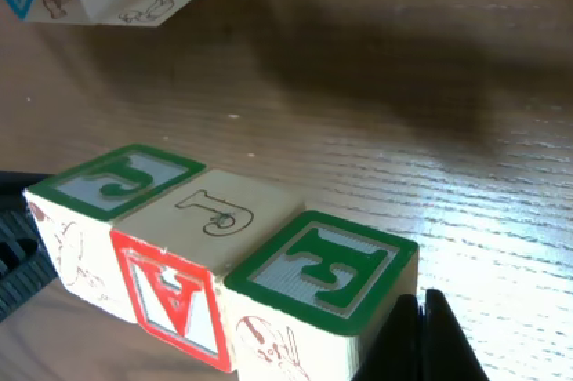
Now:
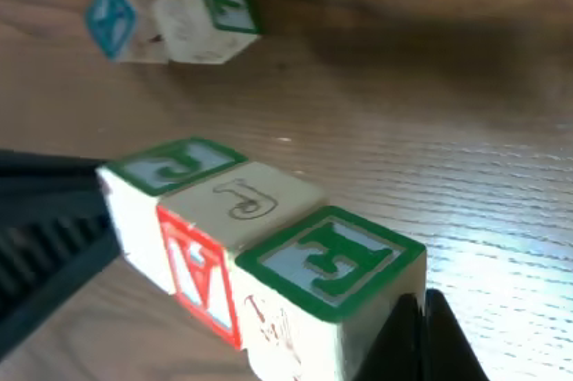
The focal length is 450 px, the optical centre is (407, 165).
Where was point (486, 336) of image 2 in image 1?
hidden
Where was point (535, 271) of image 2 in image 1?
[522, 275]
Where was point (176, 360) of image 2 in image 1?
[131, 355]
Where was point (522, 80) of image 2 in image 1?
[511, 49]
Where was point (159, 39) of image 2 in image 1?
out of view
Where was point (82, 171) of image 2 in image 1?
moved
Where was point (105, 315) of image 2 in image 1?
[55, 305]
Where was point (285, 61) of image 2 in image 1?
[230, 23]
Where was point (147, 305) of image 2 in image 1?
hidden
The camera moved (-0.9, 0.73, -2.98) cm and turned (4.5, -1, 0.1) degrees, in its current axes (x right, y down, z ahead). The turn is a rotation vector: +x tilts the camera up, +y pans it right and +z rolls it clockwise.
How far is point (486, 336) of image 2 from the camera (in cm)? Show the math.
Match in image 1: hidden, so can't triangulate
Depth ≈ 19.0 cm
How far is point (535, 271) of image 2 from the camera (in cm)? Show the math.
Match in image 1: (522, 275)
Lens distortion: small
Corrected for the turn = (522, 275) rotated by (-4.5, 1, -0.1) degrees = (533, 314)
Disparity in y = 314 - 271 = 43 px
Pixels from centre = 314 - 165 = 149 px
Depth = (focal length × move down - pixels from centre × move ahead) / disparity = (450 × 0.73 - 149 × (-2.98)) / 43 = (328.5 - (-444.02)) / 43 = 772.52 / 43 = 18.0 cm
